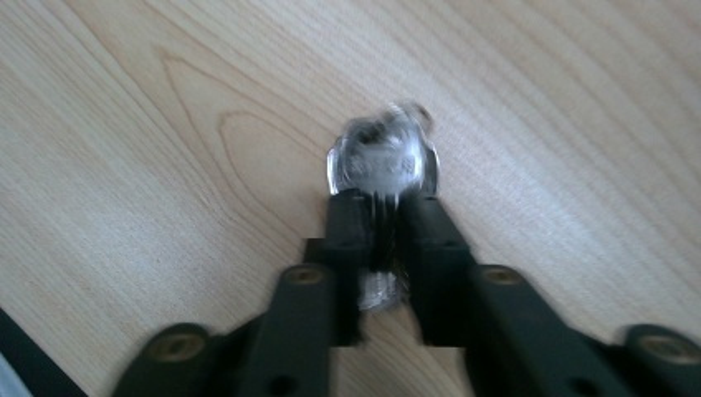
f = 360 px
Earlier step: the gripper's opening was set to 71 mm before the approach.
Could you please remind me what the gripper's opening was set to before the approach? 71 mm
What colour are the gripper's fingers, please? Black
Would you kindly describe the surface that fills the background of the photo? It is a light surface with a visible wood grain.
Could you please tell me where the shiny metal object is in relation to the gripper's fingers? The shiny metal object is between the two fingers of the gripper.
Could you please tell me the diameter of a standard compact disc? 12 cm
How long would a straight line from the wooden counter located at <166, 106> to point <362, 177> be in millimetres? About 73 mm.
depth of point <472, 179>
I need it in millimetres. About 115 mm.
